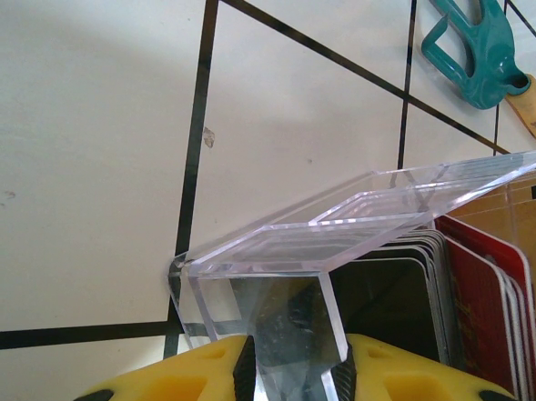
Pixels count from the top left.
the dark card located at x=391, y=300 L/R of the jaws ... Right
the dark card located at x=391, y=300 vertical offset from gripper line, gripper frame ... 1.8cm up
